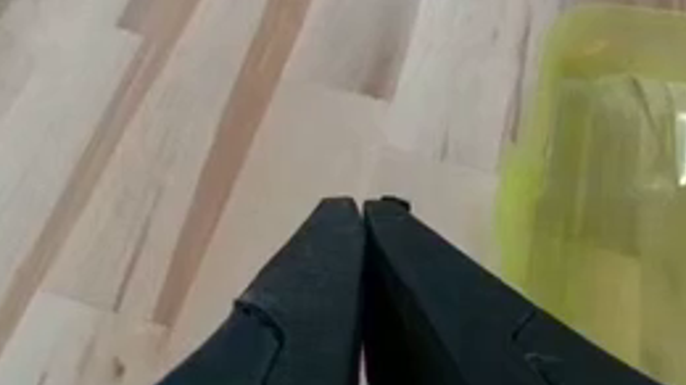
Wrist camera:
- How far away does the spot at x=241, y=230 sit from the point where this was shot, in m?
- 0.276 metres
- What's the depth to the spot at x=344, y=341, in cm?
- 7.1 centimetres
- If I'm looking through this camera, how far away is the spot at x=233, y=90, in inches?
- 12.4 inches
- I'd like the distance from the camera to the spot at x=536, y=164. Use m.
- 0.306 metres
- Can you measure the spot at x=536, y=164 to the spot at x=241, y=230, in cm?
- 10.8 centimetres
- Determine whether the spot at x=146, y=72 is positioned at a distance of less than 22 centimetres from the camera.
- nope
